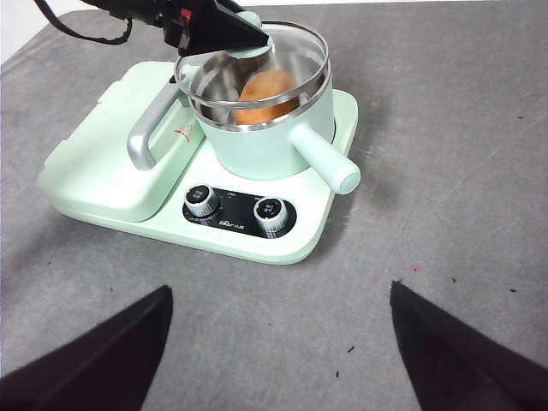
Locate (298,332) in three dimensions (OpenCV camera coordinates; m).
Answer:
(0.017, 0.129, 0.386)

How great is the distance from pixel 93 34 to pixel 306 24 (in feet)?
1.60

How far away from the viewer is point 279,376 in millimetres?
366

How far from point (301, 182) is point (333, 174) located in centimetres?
9.0

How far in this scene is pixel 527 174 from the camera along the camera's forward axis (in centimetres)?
44.4

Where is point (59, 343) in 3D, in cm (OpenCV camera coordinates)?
(-24.4, 15.4, 42.7)

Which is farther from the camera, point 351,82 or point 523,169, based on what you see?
point 351,82

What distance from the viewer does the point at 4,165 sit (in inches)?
25.01

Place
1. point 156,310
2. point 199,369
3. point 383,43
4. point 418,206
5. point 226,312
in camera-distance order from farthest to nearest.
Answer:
point 383,43 > point 418,206 > point 226,312 > point 199,369 > point 156,310

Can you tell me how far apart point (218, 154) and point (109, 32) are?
1.994 feet

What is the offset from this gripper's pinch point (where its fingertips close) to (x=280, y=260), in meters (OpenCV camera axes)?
(-0.002, 0.028, 0.267)

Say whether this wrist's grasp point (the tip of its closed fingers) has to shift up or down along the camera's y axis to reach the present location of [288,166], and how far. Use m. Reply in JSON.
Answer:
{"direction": "up", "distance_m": 0.071}

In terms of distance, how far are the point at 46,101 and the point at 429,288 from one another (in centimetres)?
73.4

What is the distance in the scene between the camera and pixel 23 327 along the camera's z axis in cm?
44.8

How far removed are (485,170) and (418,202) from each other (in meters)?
0.09

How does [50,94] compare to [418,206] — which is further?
[50,94]

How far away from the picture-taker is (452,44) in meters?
0.61

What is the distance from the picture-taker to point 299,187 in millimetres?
425

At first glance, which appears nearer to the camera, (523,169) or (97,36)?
(523,169)

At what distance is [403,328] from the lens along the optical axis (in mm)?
109

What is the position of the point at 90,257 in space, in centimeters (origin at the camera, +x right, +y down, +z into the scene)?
(-24.1, 6.7, 49.1)

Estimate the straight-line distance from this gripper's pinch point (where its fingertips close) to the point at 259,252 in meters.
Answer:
0.27

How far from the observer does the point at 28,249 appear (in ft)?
1.70

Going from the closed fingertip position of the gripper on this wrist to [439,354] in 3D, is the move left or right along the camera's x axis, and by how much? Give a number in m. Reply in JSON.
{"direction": "right", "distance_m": 0.036}

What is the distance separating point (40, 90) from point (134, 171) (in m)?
0.47

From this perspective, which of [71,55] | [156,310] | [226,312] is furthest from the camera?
[71,55]

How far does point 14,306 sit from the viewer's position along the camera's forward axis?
46.7 cm
